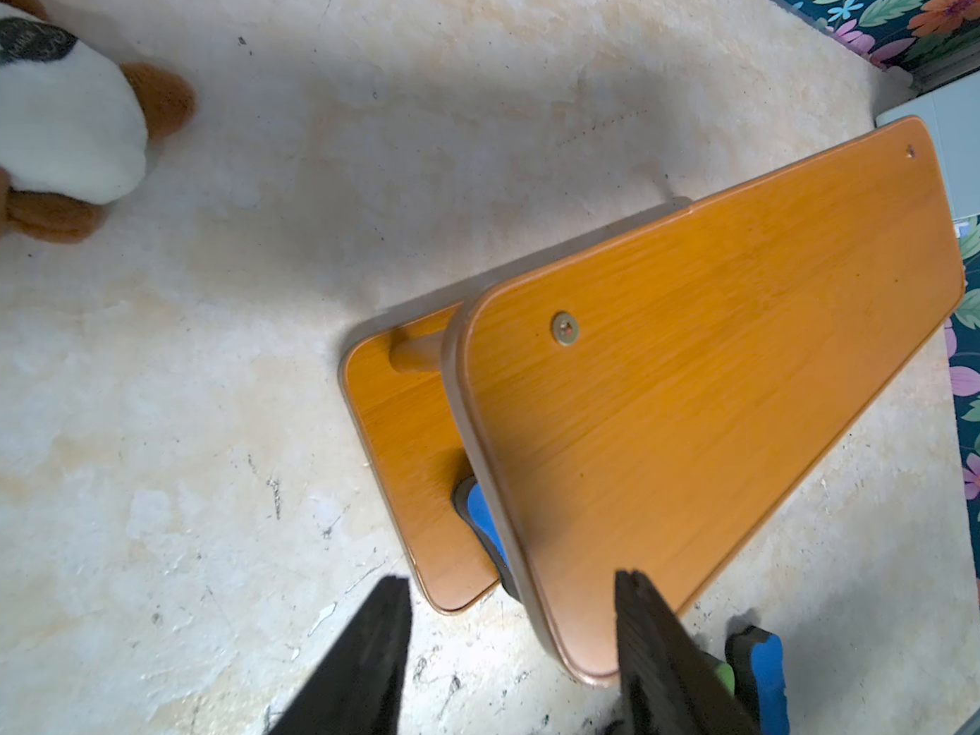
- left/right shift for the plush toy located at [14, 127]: left: 6.5 in
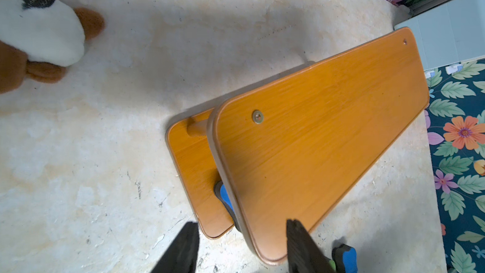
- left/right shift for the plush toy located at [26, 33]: left: 6.7 in
